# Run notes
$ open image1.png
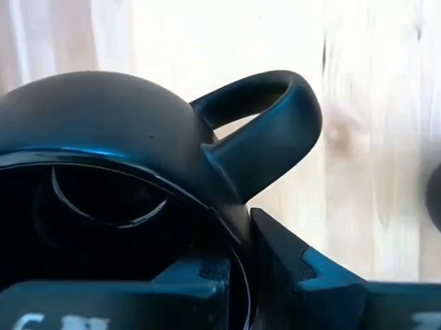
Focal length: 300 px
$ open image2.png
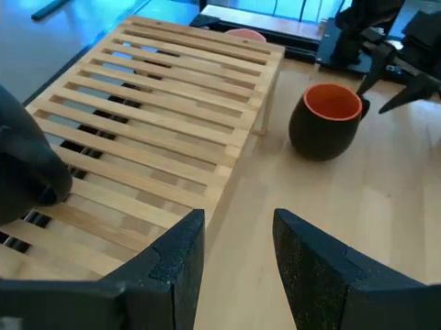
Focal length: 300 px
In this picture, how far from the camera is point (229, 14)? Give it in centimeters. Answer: Somewhere near 82.2 cm.
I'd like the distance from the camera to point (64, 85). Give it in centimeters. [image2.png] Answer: Somewhere near 36.3 cm.
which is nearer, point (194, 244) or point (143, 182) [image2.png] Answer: Point (194, 244) is closer to the camera.
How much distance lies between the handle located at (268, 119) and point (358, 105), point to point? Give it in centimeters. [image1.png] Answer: The distance is about 25.0 cm.
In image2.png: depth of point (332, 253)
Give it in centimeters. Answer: Looks like 7.1 cm.
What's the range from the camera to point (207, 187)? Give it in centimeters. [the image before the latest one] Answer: Roughly 7.6 cm from the viewpoint.
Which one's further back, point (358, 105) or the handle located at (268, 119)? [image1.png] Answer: Point (358, 105), it's more distant.
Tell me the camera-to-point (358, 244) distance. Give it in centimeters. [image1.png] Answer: Looks like 32.2 cm.
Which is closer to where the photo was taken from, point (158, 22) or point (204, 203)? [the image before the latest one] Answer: Point (204, 203), I think.
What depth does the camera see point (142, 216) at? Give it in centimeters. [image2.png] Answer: Roughly 25.7 cm.
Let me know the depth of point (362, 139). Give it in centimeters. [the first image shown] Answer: It's about 30.6 cm away.
